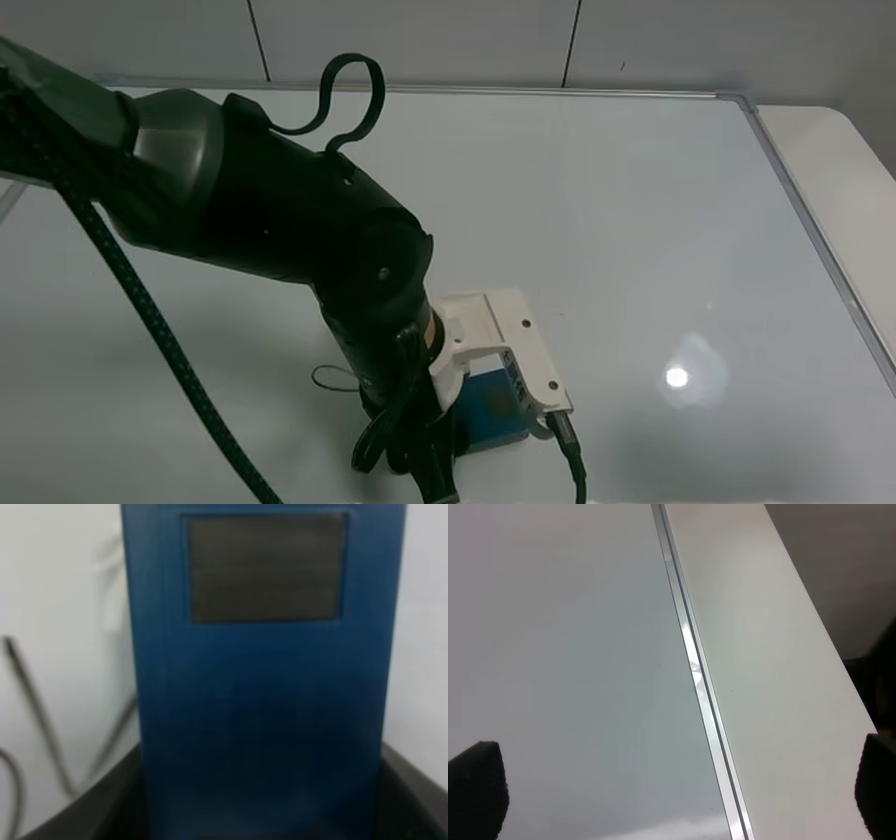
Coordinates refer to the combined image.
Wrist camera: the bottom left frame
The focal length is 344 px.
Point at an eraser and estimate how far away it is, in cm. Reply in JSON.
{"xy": [263, 686], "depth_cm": 7.9}
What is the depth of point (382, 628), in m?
0.08
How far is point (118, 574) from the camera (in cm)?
11.7
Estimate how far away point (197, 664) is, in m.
0.08
